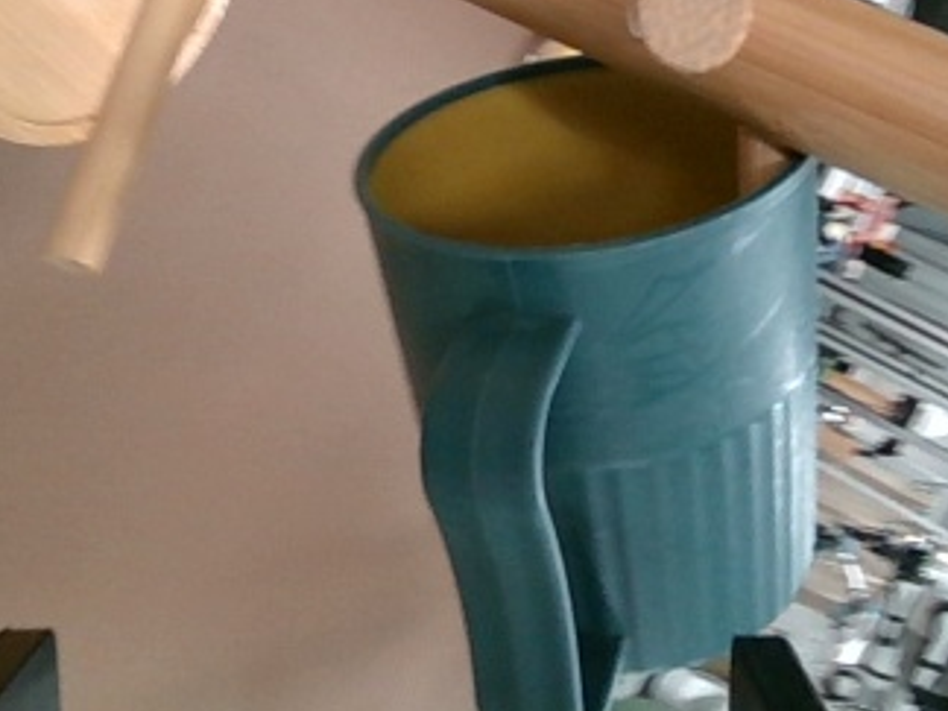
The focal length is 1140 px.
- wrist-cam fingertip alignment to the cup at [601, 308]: right by 3.0 centimetres, up by 4.9 centimetres
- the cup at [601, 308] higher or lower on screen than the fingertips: higher
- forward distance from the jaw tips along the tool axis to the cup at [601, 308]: 1.1 centimetres
